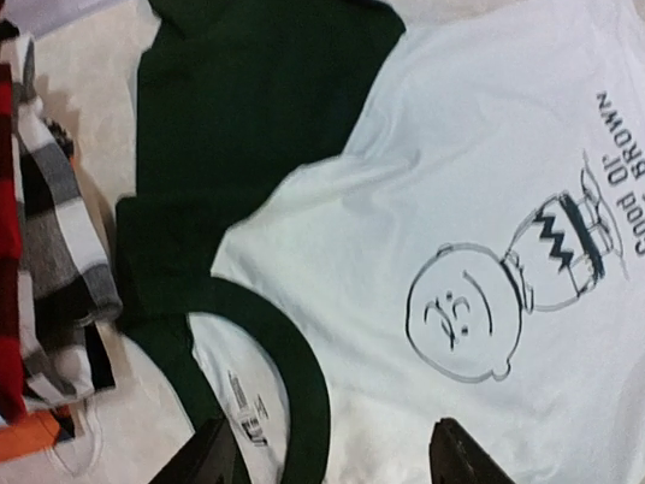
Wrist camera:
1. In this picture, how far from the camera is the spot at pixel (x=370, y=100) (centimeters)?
Estimated at 28.8 centimeters.
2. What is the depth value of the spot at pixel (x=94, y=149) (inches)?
10.2 inches, roughly.
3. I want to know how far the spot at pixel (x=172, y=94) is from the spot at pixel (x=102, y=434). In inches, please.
The distance is about 9.5 inches.
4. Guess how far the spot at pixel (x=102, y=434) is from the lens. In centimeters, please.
Roughly 22.7 centimeters from the viewpoint.
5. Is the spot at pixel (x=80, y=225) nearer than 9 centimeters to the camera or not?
no
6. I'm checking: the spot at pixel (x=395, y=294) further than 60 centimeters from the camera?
no
